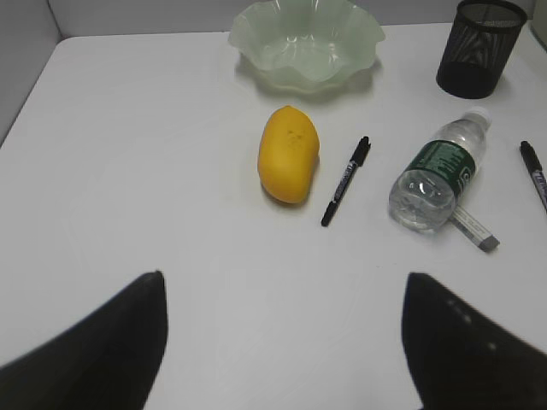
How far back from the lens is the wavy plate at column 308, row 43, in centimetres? ~65.8cm
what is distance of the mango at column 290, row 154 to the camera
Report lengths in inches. ~17.0in
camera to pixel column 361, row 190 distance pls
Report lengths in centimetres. ~46.2cm
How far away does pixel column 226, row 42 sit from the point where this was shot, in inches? ~26.3in
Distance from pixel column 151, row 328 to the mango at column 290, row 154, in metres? ~0.334m
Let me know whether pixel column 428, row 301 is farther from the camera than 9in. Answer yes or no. No
